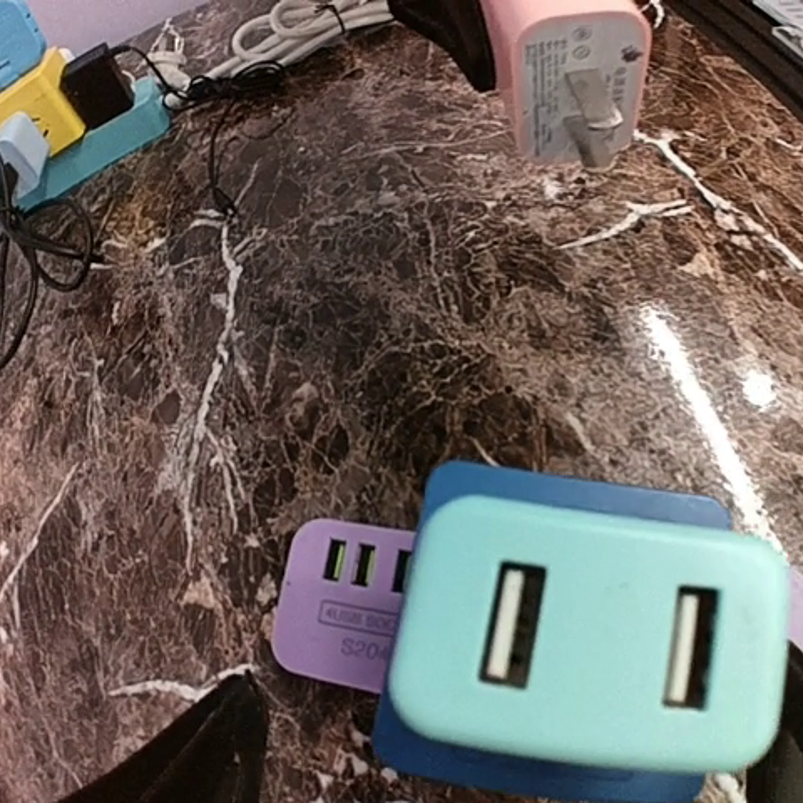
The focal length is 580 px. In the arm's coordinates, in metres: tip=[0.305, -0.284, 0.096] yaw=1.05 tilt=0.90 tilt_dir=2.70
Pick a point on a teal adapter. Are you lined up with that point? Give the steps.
Teal adapter: pixel (588, 644)
Where the gripper would land, going straight down: (478, 708)
Error right in the picture ≈ 0.016 m
Error up in the picture ≈ 0.008 m
Picture right, in the arm's axes = (cos(yaw), sin(yaw)) = (cos(1.05), sin(1.05)) = (0.498, 0.867)
Picture up, in the arm's axes = (-sin(yaw), cos(yaw)) = (-0.867, 0.498)
Move = error right × picture right + error up × picture up = 0.016 × (0.498, 0.867) + 0.008 × (-0.867, 0.498) = (0.001, 0.018) m
New position = tip + move = (0.305, -0.284) + (0.001, 0.018) = (0.306, -0.266) m
Distance to move = √(0.001² + 0.018²) = 0.018 m
Lined up (within 0.02 m)? 0.018 < 0.02, so yes
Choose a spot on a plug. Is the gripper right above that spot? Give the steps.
Plug: pixel (566, 67)
Where the gripper would land, going straight down: (478, 708)
Error right in the picture ≈ 0.025 m
Error up in the picture ≈ 0.102 m
Picture right, in the arm's axes = (cos(yaw), sin(yaw)) = (cos(1.05), sin(1.05)) = (0.498, 0.867)
Picture up, in the arm's axes = (-sin(yaw), cos(yaw)) = (-0.867, 0.498)
Move = error right × picture right + error up × picture up = 0.025 × (0.498, 0.867) + 0.102 × (-0.867, 0.498) = (-0.076, 0.072) m
New position = tip + move = (0.305, -0.284) + (-0.076, 0.072) = (0.229, -0.212) m
Distance to move = √((-0.076)² + 0.072²) = 0.105 m
Lined up (within 0.02 m)? 0.105 ≥ 0.02, so no
